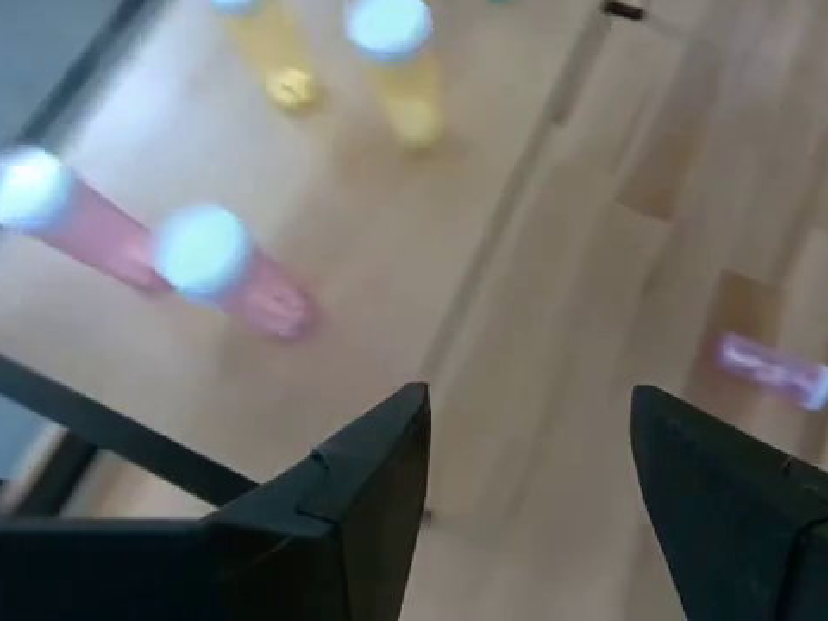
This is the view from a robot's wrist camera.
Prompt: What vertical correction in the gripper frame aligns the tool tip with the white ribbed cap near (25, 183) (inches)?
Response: In the end effector's frame, the vertical correction needed to align with the white ribbed cap near (25, 183) is 1.4in up.

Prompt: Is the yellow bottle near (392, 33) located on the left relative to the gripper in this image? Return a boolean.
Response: True

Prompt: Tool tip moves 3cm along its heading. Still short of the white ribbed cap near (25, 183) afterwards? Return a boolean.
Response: True

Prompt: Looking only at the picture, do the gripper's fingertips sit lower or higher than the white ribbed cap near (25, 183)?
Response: In the picture, the gripper's fingertips appear lower than the white ribbed cap near (25, 183).

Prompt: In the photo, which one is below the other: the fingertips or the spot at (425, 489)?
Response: The spot at (425, 489) appears below the fingertips in the photo.

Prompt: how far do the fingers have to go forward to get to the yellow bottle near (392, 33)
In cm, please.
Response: Along where the gripper points, the separation between its tips and the yellow bottle near (392, 33) is 10.2cm.

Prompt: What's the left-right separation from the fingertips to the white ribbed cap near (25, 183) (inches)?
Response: The lateral offset of the white ribbed cap near (25, 183) from the gripper fingertips is 6.0in left.

